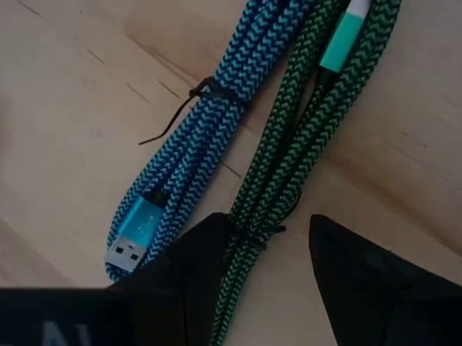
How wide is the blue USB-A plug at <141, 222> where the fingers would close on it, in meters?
~0.013 meters

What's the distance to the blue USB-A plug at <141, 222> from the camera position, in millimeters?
~121 millimeters

